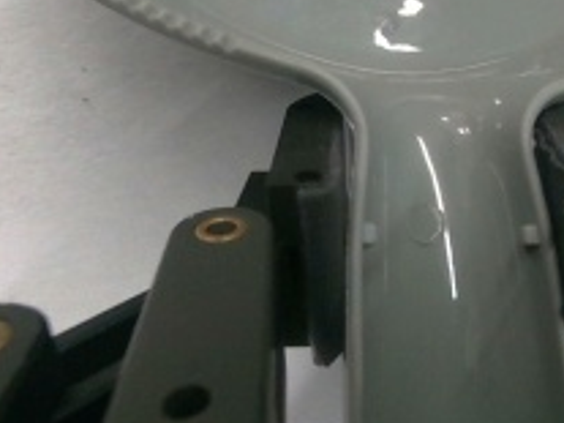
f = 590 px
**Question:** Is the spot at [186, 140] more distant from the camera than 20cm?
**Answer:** nope

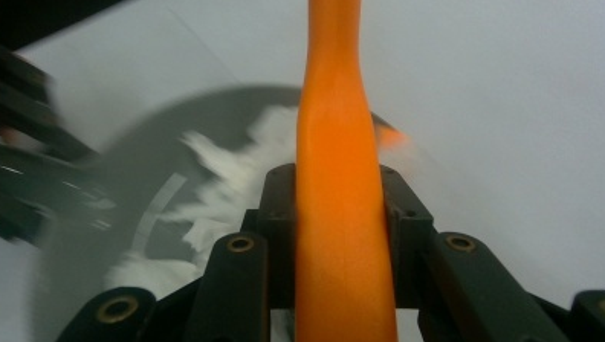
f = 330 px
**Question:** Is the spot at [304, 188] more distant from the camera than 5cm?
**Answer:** yep

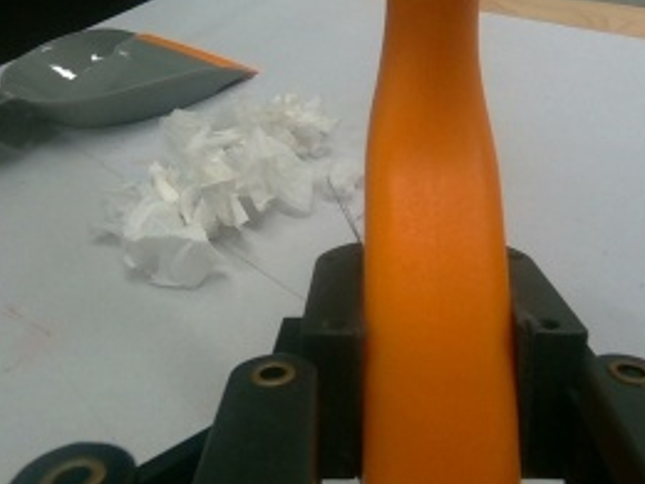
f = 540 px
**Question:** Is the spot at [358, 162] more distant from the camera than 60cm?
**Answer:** nope

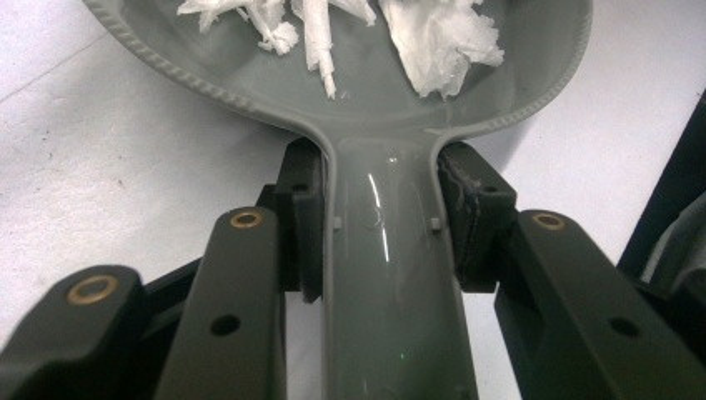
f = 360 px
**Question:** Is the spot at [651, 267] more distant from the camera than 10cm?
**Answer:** yep

